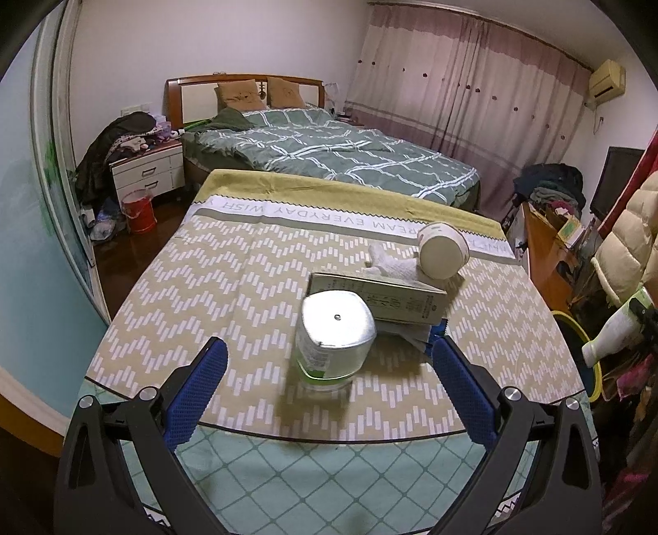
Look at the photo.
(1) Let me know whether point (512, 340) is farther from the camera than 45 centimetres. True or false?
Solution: False
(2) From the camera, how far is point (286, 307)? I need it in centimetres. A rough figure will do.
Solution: 25
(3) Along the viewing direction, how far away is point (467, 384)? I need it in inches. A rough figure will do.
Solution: 3
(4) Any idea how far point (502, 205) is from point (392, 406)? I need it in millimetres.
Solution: 3100
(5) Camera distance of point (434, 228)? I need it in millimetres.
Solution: 309
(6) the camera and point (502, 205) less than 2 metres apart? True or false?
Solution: False
